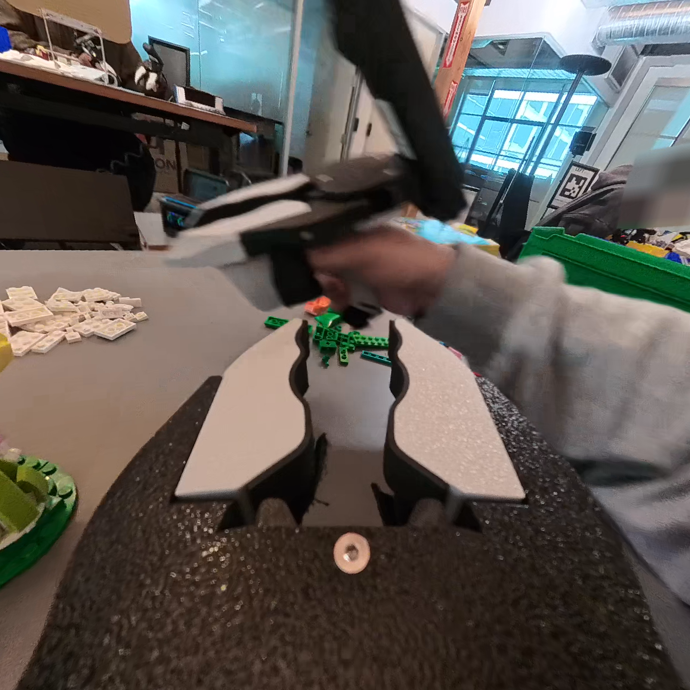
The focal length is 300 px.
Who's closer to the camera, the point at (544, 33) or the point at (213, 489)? point at (213, 489)
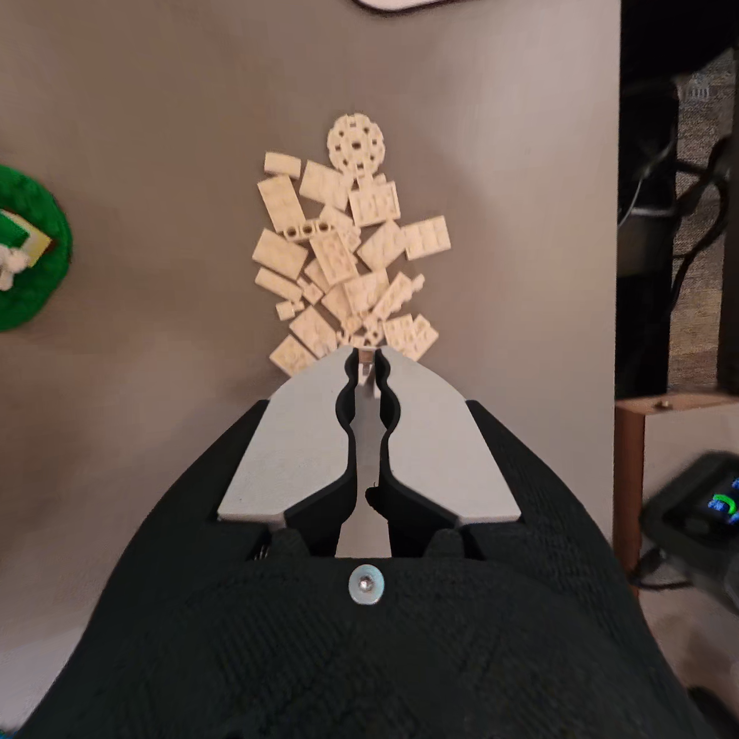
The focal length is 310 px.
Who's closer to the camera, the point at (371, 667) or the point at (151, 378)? point at (371, 667)
